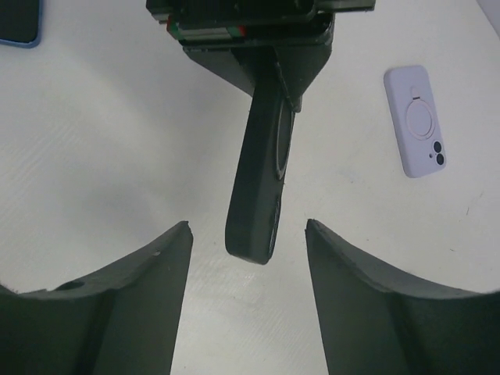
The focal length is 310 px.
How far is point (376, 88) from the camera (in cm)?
40.1
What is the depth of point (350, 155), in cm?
38.2
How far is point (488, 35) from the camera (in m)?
0.488
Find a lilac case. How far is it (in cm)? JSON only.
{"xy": [412, 105], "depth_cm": 41.3}
